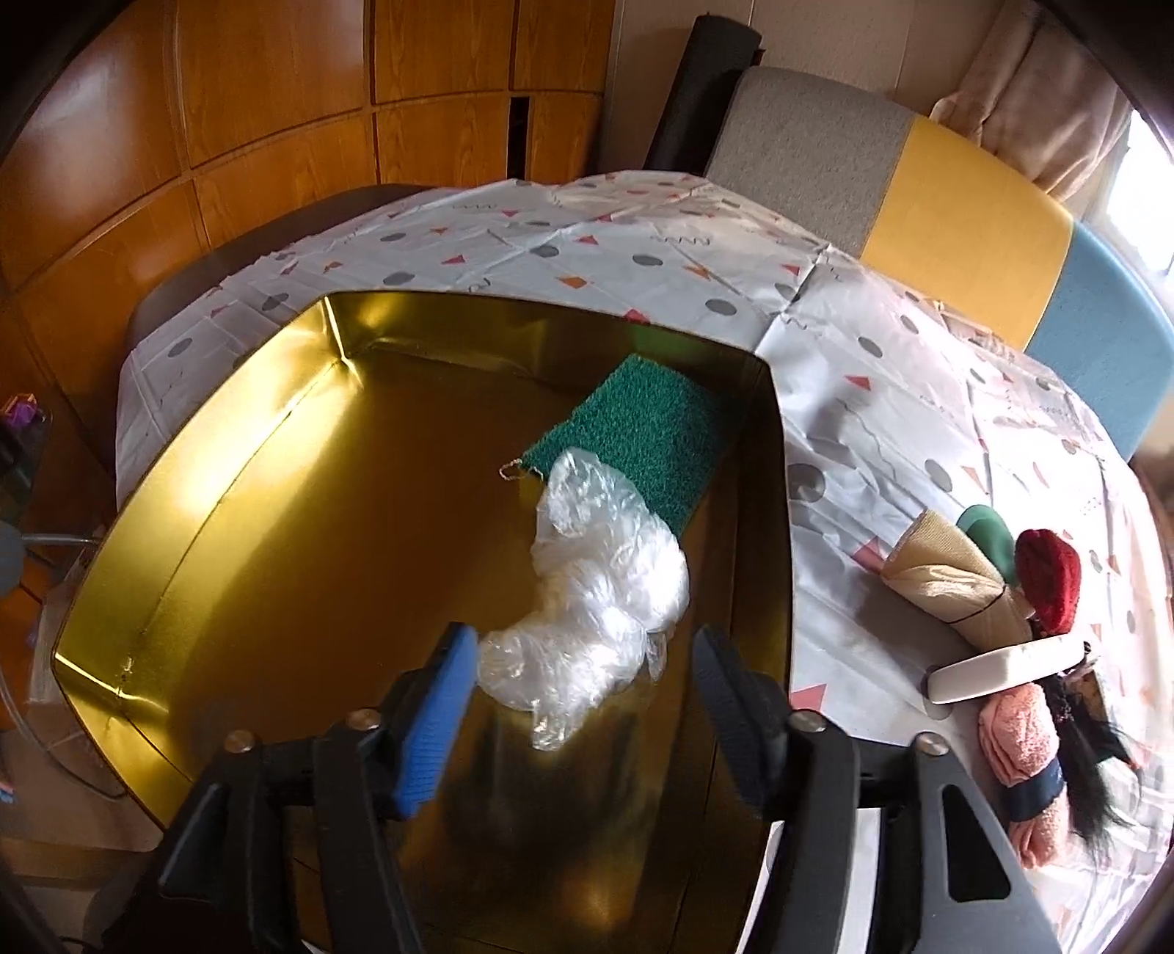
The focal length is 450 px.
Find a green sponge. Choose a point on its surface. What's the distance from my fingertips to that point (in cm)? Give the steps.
Where the fingertips would meet: pixel (587, 637), depth ≈ 12.9 cm
Green sponge: pixel (646, 434), depth ≈ 19.6 cm
Forward = object depth − fingertip depth = 19.6 − 12.9 = 6.7 cm
Right of the fingertips ≈ 2.7 cm
Down from the fingertips ≈ -7.1 cm
Straight-line distance = √(forward² + right² + down²) = √(6.7² + 2.7² + (-7.1)²) = 10.1 cm
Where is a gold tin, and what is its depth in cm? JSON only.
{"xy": [221, 470], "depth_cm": 19.0}
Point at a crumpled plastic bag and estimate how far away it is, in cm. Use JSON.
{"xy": [588, 588], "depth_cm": 13.2}
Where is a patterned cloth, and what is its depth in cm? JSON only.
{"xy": [881, 412], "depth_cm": 29.0}
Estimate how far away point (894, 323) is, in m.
0.40
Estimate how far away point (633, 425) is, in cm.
19.7
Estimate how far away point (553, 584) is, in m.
0.14
